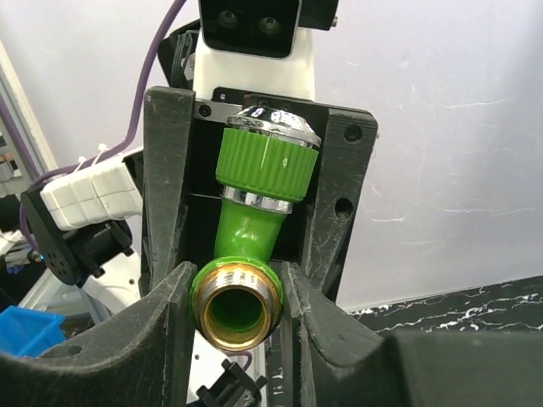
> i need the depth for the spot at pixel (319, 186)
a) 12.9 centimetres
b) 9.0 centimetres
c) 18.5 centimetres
c)
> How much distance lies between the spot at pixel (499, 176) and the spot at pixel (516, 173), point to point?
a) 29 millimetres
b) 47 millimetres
a)
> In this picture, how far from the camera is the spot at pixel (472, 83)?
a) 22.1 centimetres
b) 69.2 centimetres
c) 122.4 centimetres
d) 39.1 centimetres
b)
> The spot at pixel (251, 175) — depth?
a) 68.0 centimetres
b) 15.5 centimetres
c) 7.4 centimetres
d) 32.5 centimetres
b)
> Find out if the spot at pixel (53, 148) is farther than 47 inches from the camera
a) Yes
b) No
b)
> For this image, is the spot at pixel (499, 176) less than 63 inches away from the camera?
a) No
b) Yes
b)
